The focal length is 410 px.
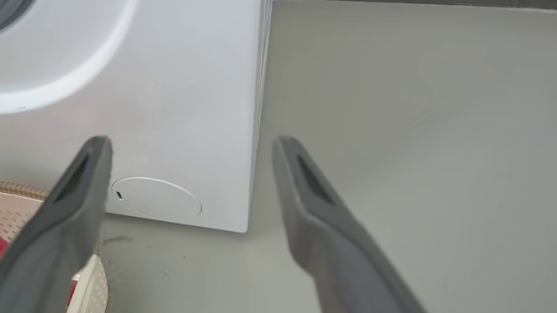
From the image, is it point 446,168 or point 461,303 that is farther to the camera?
point 446,168

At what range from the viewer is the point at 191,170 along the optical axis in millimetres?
436

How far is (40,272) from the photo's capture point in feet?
0.218

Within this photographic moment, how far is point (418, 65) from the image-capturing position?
32.05 inches

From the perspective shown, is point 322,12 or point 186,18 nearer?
point 186,18

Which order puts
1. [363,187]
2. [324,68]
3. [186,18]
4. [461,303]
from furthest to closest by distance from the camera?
1. [324,68]
2. [363,187]
3. [461,303]
4. [186,18]

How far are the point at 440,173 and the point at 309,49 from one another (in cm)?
33.4

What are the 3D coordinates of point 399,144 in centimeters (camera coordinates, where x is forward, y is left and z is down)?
(70.0, -18.6, -2.1)

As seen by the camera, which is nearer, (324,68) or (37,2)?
(37,2)

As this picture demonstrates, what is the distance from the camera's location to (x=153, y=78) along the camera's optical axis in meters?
0.325

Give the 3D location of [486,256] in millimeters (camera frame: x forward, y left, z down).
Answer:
(598, -260, 126)

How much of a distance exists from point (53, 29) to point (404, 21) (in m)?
0.750

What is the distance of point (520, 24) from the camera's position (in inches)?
35.44

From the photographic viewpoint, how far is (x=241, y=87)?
0.330m

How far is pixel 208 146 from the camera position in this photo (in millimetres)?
398

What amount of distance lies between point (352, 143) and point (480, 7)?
484 mm

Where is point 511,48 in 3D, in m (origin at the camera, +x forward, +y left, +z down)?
(0.852, -0.430, -0.206)

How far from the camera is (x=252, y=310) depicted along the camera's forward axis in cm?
52.4

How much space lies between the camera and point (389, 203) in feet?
2.081

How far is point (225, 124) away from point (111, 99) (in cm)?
10.7

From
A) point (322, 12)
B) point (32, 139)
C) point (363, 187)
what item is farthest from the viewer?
point (322, 12)

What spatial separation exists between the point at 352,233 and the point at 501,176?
66.2 centimetres

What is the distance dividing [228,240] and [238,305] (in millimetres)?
86
